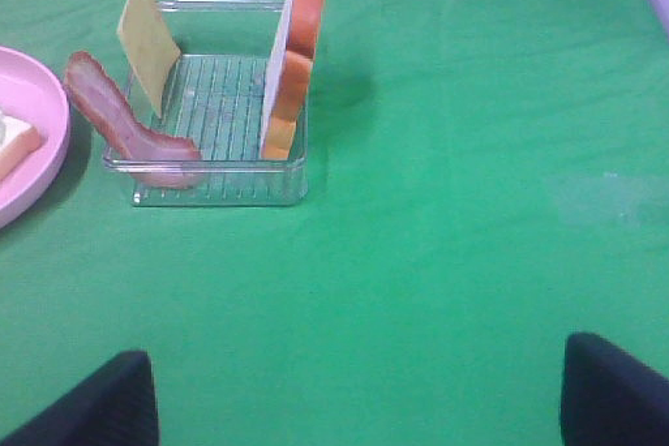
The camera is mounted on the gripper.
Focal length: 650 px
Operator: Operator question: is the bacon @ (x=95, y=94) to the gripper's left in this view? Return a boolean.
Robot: true
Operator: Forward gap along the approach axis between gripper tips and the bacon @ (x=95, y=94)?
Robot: Around 329 mm to go.
